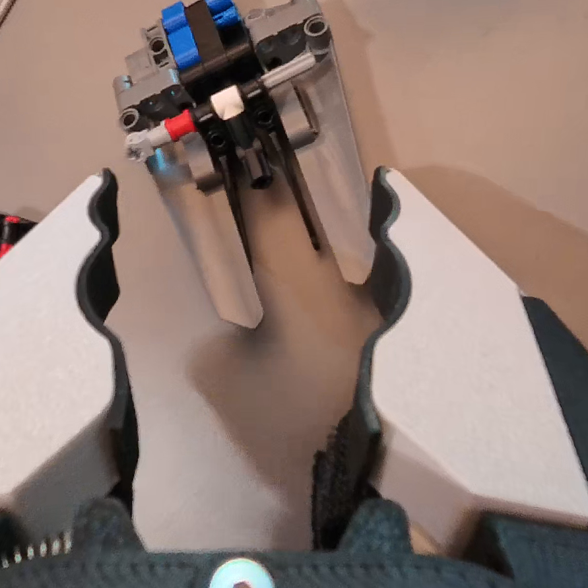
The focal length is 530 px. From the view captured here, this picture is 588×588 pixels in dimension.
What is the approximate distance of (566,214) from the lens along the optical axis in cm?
15.5

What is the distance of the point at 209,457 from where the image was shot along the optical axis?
0.17 metres

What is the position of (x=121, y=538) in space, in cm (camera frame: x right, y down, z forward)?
(-1.9, 2.6, 5.9)

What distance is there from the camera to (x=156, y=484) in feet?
0.56

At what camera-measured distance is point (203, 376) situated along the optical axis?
0.17m

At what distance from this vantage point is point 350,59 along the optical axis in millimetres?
170

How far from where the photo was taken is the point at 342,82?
16.9 centimetres

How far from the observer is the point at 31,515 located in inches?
2.54

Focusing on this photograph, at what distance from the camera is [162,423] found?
171mm

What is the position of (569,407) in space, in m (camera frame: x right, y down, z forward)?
(0.036, 0.014, 0.078)

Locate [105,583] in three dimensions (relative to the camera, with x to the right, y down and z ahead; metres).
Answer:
(-0.018, 0.027, 0.052)

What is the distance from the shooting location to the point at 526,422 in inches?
2.96
